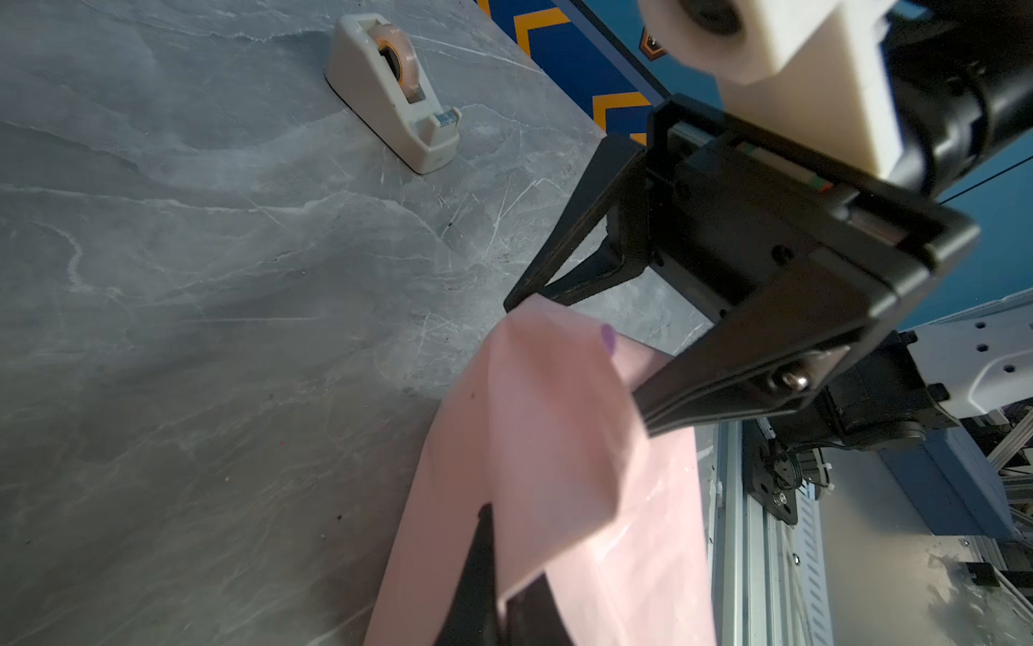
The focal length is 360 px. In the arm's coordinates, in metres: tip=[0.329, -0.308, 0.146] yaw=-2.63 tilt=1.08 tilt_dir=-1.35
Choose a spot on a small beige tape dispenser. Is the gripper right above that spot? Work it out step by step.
Small beige tape dispenser: pixel (374, 72)
Spot straight below the gripper: (382, 540)
Error right in the picture ≈ -0.063 m
Error up in the picture ≈ 0.294 m
Picture right, in the arm's axes = (cos(yaw), sin(yaw)) = (cos(-2.63), sin(-2.63)) = (-0.872, -0.490)
Picture up, in the arm's axes = (-sin(yaw), cos(yaw)) = (0.490, -0.872)
Move = error right × picture right + error up × picture up = -0.063 × (-0.872, -0.490) + 0.294 × (0.490, -0.872) = (0.199, -0.225) m
Target = tip + move = (0.329, -0.308) + (0.199, -0.225) = (0.528, -0.533) m
Length of the move = √(0.199² + (-0.225)²) = 0.300 m
Lined up (within 0.02 m)? 0.300 ≥ 0.02, so no
